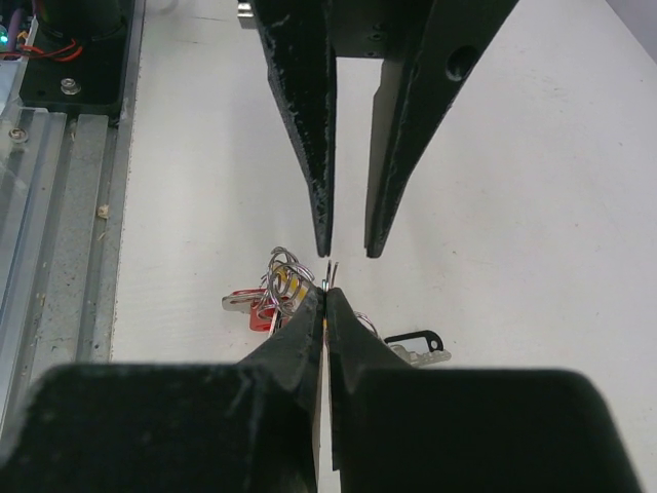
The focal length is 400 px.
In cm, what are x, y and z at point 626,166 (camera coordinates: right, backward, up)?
(33.4, -44.6, 9.3)

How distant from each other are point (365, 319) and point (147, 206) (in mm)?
176

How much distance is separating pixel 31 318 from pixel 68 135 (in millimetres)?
148

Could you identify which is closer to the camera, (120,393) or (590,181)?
(120,393)

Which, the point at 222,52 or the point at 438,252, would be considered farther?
the point at 222,52

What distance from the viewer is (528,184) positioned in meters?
0.393

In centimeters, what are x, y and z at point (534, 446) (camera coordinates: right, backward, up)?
(1.6, -3.0, -1.5)

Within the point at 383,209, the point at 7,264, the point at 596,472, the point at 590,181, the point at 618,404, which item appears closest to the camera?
the point at 596,472

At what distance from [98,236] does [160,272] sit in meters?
0.052

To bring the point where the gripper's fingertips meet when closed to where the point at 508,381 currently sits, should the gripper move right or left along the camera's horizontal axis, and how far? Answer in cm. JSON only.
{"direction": "right", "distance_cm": 1.7}

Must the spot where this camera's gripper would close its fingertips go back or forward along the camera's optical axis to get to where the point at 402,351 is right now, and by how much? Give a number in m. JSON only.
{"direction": "forward", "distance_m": 0.125}

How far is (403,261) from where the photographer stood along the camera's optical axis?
1.032ft

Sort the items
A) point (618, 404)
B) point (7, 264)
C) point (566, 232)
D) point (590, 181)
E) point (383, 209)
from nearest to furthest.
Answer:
point (383, 209) → point (7, 264) → point (618, 404) → point (566, 232) → point (590, 181)

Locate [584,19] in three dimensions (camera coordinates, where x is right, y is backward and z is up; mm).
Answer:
(391, -608, 354)

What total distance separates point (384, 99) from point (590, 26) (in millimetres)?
665

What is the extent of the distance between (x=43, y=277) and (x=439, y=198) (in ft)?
1.001

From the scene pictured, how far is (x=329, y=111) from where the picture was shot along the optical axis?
0.366ft

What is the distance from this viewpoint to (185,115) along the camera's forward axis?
0.336 m

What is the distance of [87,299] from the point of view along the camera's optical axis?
0.250m

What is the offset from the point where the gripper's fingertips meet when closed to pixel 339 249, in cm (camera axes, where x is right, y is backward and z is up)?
(0.8, -15.8, 1.8)

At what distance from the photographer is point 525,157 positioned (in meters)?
0.412

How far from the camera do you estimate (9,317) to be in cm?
23.5

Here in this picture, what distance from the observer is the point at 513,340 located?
0.994 feet

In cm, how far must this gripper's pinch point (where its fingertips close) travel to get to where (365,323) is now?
14.0

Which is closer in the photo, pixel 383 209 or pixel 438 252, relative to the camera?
pixel 383 209

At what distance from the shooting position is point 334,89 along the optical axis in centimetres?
10.9

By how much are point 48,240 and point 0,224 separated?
32 millimetres
